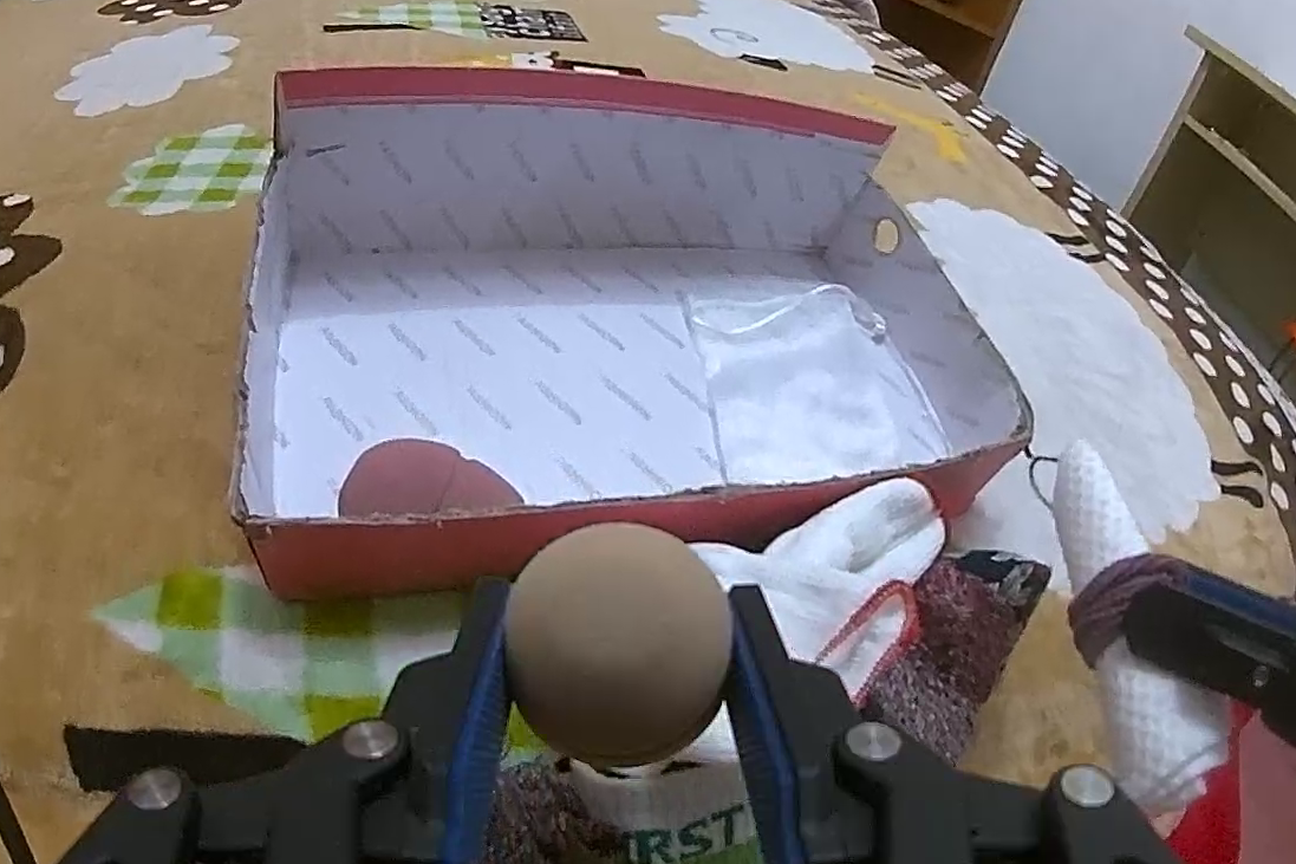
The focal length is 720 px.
<question>If the camera were focused on the brown soft ball near column 619, row 644, would switching to the red ball near column 424, row 485 mean focusing nearer?</question>
<answer>no</answer>
<question>Mirror this picture across its horizontal midline: is the red ball near column 424, row 485 now right or left of centre?</question>
<answer>left</answer>
